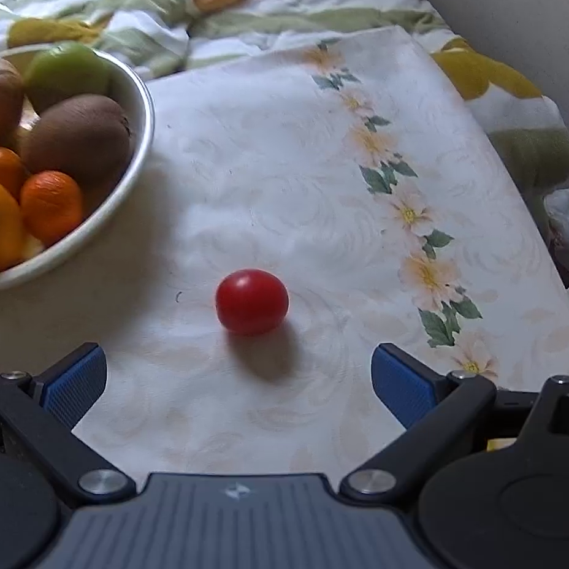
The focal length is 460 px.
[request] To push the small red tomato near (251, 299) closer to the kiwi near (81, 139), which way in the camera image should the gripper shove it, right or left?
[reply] Left.
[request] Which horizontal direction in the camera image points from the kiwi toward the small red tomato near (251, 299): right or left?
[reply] Right.
